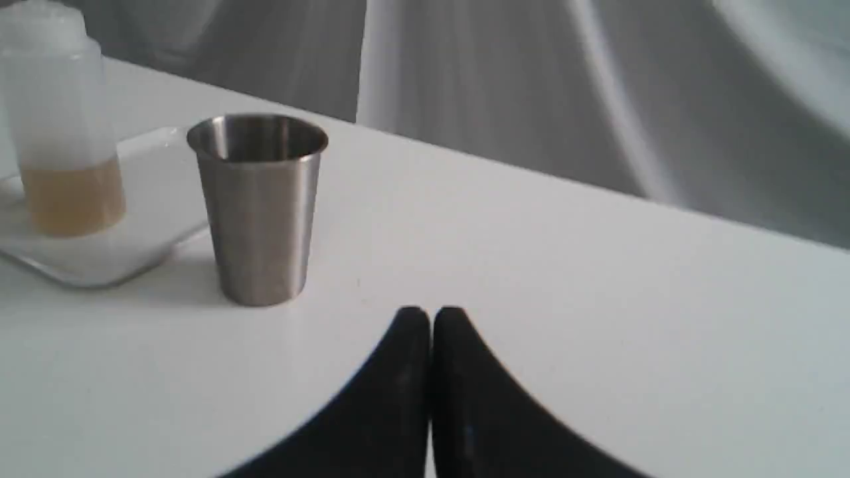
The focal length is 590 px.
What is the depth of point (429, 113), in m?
1.34
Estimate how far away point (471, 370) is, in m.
0.09
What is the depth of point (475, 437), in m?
0.07
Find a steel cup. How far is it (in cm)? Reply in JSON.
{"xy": [257, 212], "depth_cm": 37.8}
